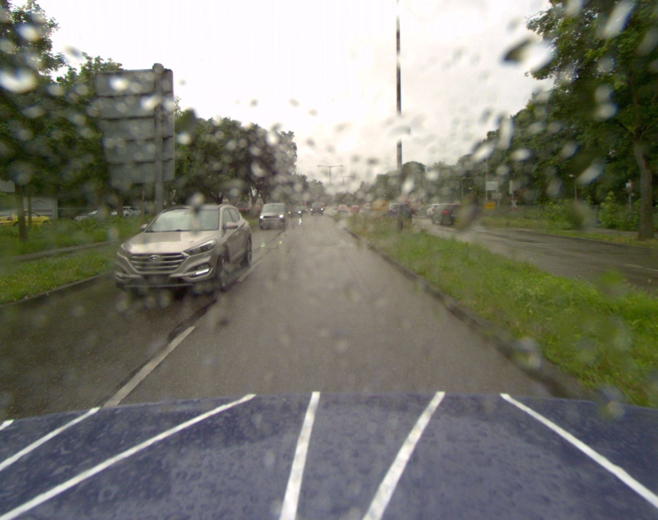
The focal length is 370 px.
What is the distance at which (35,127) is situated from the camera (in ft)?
37.7

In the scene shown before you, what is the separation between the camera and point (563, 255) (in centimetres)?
1244

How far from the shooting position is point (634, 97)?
13.7m

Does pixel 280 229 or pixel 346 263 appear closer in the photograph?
pixel 346 263

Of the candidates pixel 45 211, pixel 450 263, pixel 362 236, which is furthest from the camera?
pixel 45 211

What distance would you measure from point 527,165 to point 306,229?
3802 centimetres

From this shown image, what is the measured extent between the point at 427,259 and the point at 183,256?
5446mm

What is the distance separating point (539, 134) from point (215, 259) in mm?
49756

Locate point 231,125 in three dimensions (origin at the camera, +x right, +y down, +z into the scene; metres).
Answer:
(-14.12, -19.25, 50.27)

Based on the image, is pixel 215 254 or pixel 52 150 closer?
pixel 215 254

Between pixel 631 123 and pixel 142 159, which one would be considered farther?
pixel 631 123

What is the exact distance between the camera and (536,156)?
178 ft

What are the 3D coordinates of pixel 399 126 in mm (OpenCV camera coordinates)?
(2755, -5259, 14018)

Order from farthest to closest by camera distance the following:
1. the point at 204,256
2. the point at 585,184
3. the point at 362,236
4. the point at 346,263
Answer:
1. the point at 585,184
2. the point at 362,236
3. the point at 346,263
4. the point at 204,256

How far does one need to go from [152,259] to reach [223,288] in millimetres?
1412

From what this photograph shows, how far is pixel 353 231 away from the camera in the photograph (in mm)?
18790

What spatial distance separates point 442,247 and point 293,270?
4.30 m

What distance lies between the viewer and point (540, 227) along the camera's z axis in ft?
75.1

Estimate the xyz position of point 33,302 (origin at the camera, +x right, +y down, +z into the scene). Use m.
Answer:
(-5.21, 0.74, 6.46)

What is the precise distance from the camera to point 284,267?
1000cm

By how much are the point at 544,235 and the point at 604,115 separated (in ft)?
21.8

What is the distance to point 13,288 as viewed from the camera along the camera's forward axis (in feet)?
23.1

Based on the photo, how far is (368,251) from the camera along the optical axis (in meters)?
12.3
